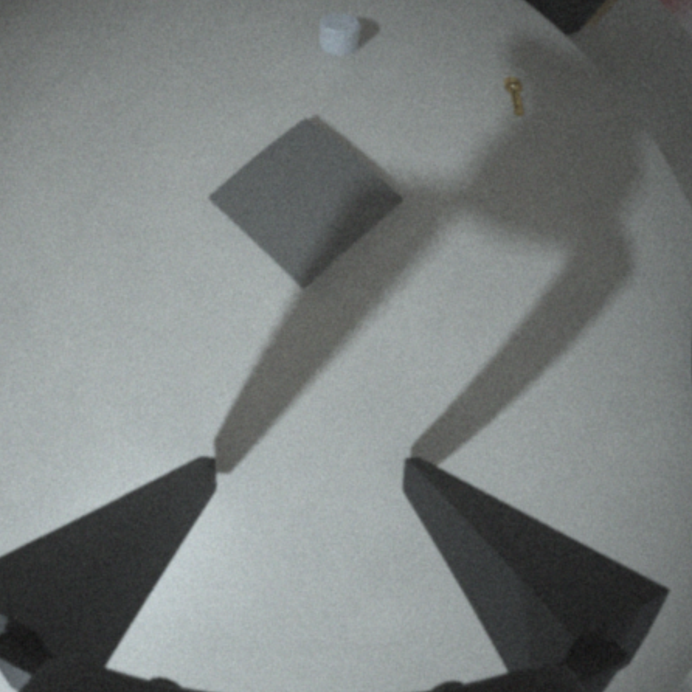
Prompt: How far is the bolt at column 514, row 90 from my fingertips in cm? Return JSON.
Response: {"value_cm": 24.3}

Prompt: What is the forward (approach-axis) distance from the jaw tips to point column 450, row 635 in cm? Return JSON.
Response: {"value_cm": 0.6}

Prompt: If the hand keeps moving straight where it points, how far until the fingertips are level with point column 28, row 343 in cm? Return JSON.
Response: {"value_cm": 0.5}

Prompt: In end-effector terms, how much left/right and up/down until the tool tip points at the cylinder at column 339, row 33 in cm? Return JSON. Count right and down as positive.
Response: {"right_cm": 1.6, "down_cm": -22.4}

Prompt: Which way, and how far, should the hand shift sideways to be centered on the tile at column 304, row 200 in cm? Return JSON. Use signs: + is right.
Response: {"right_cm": -0.2}

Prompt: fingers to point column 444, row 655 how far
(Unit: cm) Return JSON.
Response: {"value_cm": 16.7}

